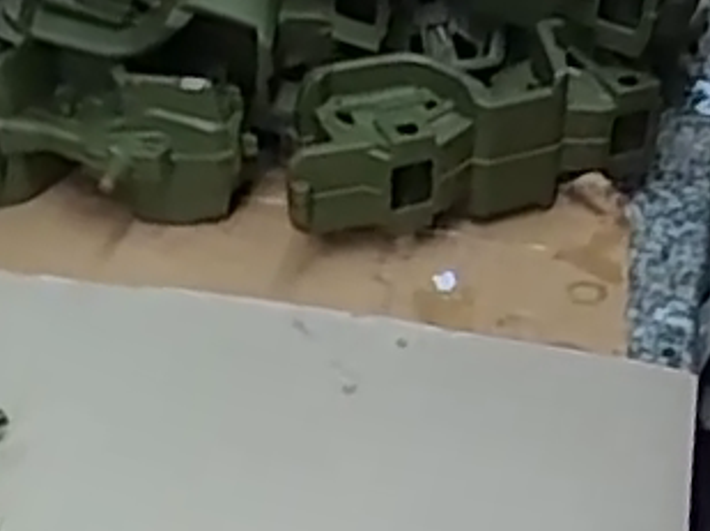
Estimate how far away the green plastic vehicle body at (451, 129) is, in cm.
59.6
